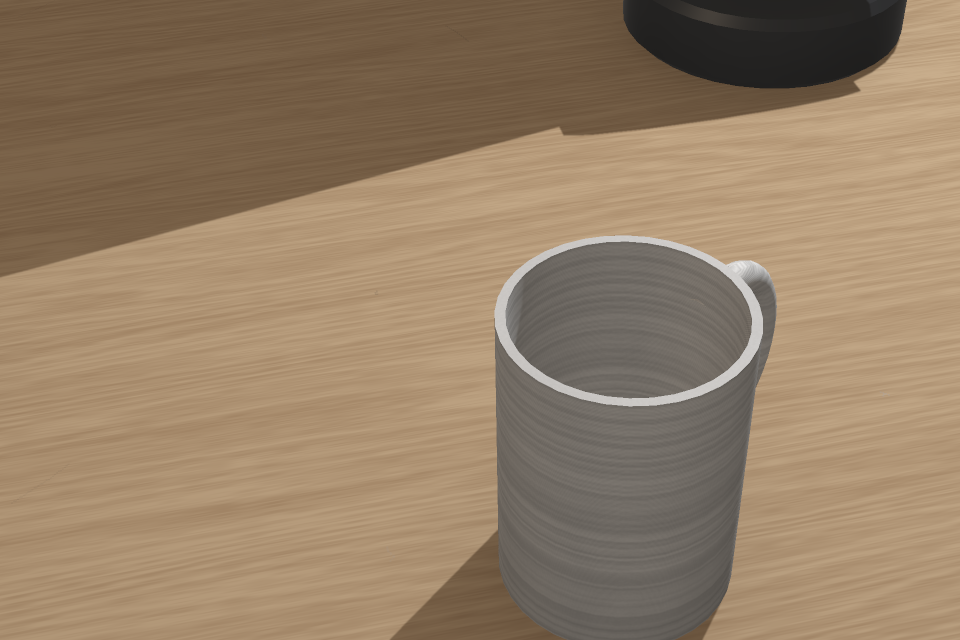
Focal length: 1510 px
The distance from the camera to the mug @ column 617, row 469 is forty centimetres.
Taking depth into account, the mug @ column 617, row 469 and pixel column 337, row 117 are thirty-two centimetres apart.
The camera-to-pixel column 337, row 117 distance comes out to sixty-eight centimetres.
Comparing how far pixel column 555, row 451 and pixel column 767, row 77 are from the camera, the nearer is pixel column 555, row 451.
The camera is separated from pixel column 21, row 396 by fifty-four centimetres.
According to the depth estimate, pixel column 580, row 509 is forty-one centimetres from the camera.
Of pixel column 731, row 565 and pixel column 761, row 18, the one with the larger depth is pixel column 761, row 18.
